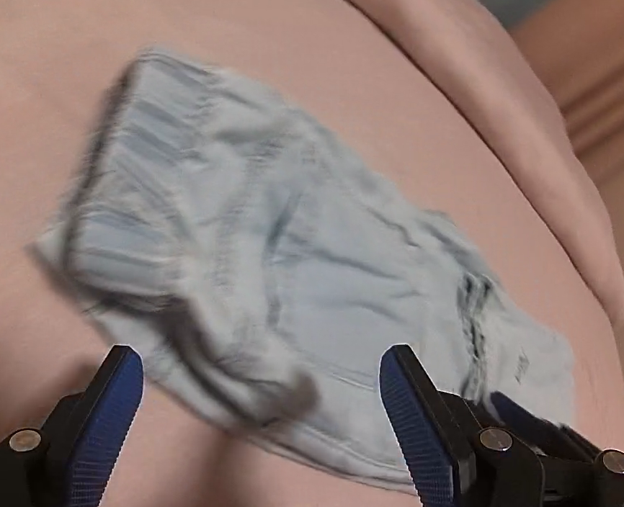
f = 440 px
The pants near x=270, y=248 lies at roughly 18 centimetres from the camera.
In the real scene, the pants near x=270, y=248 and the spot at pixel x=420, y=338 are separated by 10 centimetres, point to point.
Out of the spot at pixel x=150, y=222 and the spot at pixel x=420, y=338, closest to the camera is the spot at pixel x=150, y=222.
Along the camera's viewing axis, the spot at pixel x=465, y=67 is 55 centimetres out.
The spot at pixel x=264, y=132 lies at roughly 19 centimetres from the camera.
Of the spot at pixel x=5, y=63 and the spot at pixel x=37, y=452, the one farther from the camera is the spot at pixel x=5, y=63.
